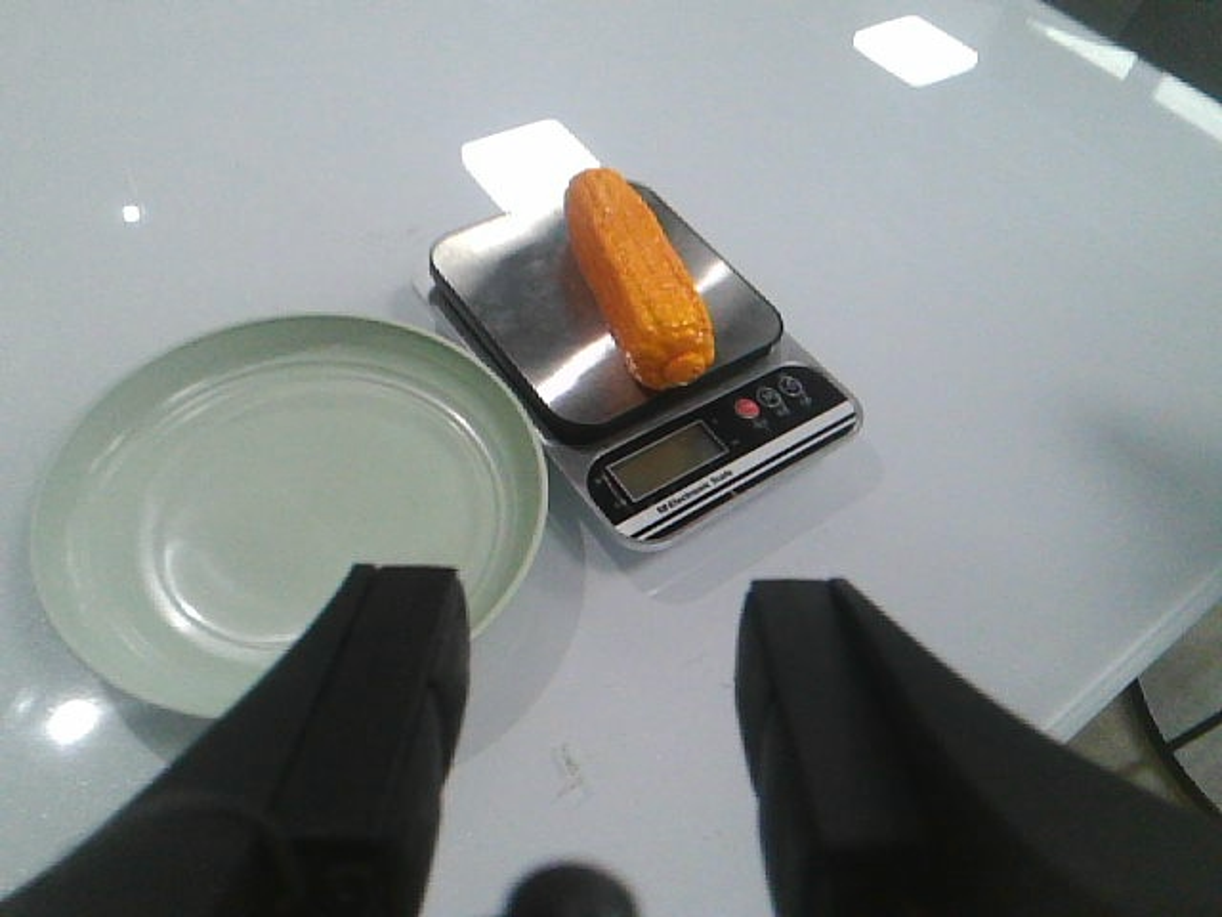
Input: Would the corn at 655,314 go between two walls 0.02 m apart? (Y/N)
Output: N
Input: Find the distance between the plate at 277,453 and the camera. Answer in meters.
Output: 0.417 m or so.
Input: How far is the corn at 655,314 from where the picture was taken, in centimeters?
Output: The corn at 655,314 sits about 40.0 cm away.
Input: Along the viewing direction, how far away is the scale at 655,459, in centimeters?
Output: Roughly 41.6 cm from the viewpoint.
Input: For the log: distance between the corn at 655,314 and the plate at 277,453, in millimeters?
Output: Just about 178 mm.
